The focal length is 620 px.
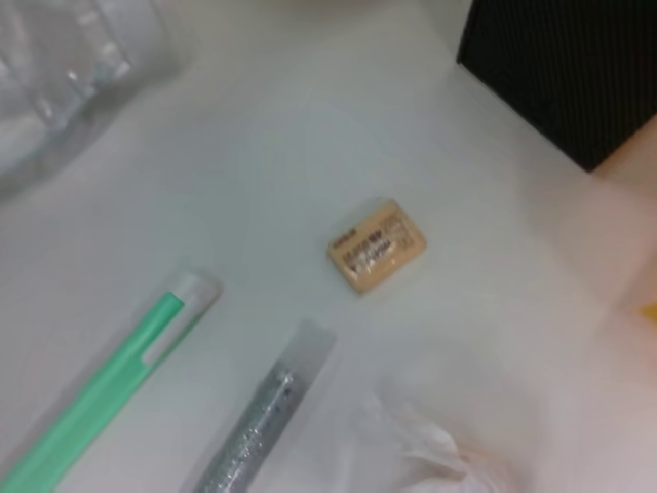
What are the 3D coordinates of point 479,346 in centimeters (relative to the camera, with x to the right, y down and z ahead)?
(5.3, 3.7, 23.0)

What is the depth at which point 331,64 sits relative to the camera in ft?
0.853

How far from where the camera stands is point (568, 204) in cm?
24.1

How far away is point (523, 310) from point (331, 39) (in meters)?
0.136

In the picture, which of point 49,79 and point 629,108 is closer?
point 629,108

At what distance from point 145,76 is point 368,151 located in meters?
0.099

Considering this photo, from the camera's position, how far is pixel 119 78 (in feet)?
0.862

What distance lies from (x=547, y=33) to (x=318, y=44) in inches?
3.79

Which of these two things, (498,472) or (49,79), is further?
(49,79)

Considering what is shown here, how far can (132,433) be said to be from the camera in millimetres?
229

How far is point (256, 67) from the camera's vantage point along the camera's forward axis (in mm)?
261

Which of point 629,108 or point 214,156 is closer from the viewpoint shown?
point 629,108

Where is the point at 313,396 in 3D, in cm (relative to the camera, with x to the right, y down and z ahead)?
(-0.8, 5.5, 22.9)

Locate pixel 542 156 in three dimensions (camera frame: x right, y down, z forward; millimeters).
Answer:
(82, -36, 246)

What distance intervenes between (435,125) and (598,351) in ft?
0.347

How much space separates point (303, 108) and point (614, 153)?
124 millimetres

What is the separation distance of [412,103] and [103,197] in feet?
0.427

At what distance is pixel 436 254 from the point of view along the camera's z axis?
239 millimetres

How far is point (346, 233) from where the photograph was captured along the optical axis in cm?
24.0

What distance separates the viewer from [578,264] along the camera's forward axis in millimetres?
236

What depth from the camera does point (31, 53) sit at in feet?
0.877
